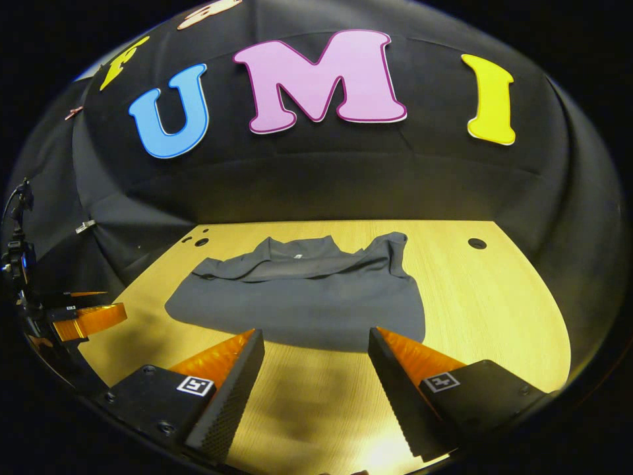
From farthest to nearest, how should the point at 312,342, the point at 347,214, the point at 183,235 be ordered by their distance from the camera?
1. the point at 183,235
2. the point at 347,214
3. the point at 312,342

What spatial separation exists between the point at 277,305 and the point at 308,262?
0.14 metres

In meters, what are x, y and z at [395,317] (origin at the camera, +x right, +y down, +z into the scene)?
(0.128, 0.145, 0.302)

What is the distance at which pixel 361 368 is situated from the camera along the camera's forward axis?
0.781 ft

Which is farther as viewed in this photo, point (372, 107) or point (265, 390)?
point (372, 107)

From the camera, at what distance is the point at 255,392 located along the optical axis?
21.3 cm

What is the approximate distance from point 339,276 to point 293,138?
36.9cm

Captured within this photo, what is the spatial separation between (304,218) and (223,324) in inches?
17.04

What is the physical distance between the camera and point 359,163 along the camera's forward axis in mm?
485

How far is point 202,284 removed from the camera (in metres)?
0.44

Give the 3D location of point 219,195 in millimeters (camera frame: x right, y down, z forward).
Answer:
(-311, -155, 618)

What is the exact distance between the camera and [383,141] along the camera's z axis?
429mm

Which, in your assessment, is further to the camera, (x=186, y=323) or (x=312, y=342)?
(x=186, y=323)

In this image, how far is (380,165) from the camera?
0.48 metres

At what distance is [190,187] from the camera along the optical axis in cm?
59.6

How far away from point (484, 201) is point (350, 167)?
42.8cm

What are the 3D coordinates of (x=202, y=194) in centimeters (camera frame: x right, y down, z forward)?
(-38.0, -16.4, 62.1)

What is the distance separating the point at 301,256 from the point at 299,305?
0.589 feet

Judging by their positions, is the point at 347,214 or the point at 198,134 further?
the point at 347,214

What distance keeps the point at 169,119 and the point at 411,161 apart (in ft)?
2.19

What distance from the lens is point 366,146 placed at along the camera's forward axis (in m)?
0.45

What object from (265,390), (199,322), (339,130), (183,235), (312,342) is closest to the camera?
(265,390)

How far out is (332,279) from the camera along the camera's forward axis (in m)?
0.40
